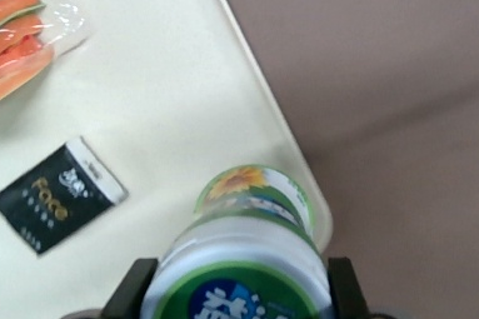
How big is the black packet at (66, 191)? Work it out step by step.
True span ≈ 7.4 cm
Endpoints: (15, 229), (103, 165)
Apparent span = √((103 - 15)² + (229 - 165)²) = 109 px
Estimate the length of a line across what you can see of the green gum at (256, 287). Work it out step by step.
True span ≈ 4.8 cm
Endpoints: (148, 287), (329, 287)
Apparent span = 329 - 148 = 181 px
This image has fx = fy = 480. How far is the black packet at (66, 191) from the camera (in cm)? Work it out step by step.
Depth = focal length · true span / apparent span = 480 · 7.4 / 109 = 32.6 cm
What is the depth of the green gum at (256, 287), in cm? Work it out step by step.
Depth = focal length · true span / apparent span = 480 · 4.8 / 181 = 12.7 cm
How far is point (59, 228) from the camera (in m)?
0.331
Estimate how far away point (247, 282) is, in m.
0.125
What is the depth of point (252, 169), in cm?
19.9
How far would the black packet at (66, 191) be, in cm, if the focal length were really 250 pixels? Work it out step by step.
Depth = focal length · true span / apparent span = 250 · 7.4 / 109 = 17.0 cm
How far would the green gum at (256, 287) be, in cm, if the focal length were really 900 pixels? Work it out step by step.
Depth = focal length · true span / apparent span = 900 · 4.8 / 181 = 23.9 cm
